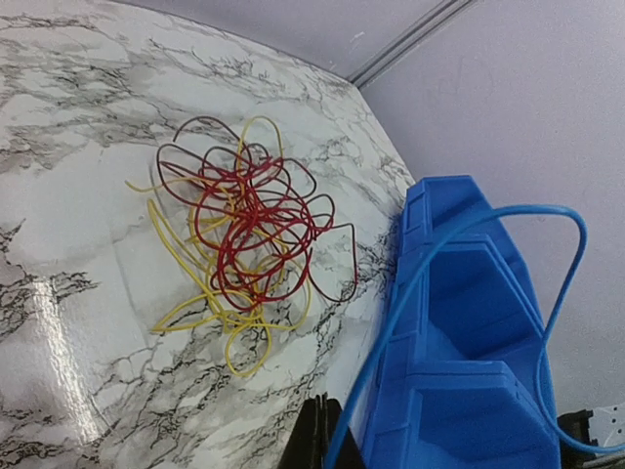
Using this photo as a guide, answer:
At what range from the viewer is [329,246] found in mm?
315

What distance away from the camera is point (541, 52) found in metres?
0.455

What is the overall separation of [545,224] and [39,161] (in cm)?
69.3

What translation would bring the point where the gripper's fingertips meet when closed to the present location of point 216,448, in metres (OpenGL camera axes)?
(-0.058, -0.063, -0.062)

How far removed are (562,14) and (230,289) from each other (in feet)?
2.396

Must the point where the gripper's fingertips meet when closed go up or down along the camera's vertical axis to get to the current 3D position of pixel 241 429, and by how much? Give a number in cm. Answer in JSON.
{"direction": "down", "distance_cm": 5.9}

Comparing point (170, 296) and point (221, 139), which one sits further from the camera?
point (221, 139)

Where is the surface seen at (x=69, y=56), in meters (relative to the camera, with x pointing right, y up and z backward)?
(-0.207, 0.154, -0.190)

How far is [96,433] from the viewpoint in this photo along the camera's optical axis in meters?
0.116

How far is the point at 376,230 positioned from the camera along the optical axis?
0.398 metres

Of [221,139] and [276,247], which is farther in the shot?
[221,139]

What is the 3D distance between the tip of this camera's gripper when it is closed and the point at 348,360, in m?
0.176

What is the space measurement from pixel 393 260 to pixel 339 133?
200 millimetres

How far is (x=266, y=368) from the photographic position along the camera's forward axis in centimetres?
20.5

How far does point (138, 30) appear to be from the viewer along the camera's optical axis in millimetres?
260

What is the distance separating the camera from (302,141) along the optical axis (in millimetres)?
373

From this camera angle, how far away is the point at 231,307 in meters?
0.210

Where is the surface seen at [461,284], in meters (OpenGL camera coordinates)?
(0.157, -0.048, -0.339)

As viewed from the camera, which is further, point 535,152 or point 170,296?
point 535,152

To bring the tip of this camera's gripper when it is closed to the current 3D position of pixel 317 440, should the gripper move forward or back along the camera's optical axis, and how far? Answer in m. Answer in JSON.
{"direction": "back", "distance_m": 0.024}

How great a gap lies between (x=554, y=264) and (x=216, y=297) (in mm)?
589

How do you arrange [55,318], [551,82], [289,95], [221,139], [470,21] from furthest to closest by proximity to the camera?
[470,21] > [551,82] > [289,95] > [221,139] > [55,318]

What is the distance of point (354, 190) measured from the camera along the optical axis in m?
0.405

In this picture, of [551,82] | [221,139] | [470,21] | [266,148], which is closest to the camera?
[221,139]

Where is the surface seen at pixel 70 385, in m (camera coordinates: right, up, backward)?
(-0.121, -0.070, -0.119)

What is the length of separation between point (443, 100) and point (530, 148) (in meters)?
0.198

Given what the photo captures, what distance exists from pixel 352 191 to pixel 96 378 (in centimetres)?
33.9
